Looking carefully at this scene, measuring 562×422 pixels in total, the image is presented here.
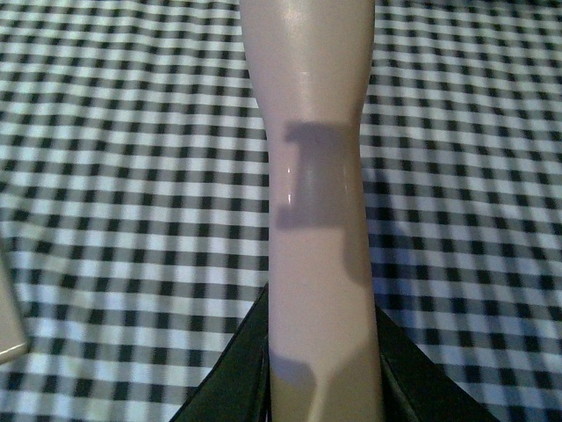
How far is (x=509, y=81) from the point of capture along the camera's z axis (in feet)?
0.992

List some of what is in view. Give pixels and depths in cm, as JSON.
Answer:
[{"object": "glossy pink brush handle", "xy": [312, 176], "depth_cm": 8.0}]

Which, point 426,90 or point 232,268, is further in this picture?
point 426,90

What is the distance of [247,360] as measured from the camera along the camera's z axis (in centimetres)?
6.9

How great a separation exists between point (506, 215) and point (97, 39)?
1.182 feet

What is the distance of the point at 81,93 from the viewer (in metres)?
0.276

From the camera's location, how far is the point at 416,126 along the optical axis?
27.8cm

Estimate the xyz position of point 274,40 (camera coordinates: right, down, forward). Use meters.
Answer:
(-0.002, -0.045, 0.091)

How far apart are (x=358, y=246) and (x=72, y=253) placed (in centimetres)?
21.6

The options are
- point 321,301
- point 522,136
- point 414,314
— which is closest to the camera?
point 321,301

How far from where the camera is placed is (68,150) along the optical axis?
25.6 centimetres

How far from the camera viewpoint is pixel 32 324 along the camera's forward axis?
21.0 centimetres

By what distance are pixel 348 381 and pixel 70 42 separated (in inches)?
13.81

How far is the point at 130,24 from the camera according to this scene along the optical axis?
1.016ft

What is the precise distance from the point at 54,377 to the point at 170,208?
0.394 feet

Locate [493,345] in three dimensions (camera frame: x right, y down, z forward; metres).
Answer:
(0.132, 0.082, 0.215)

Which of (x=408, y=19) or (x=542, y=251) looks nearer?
(x=542, y=251)

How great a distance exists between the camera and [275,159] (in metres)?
0.086
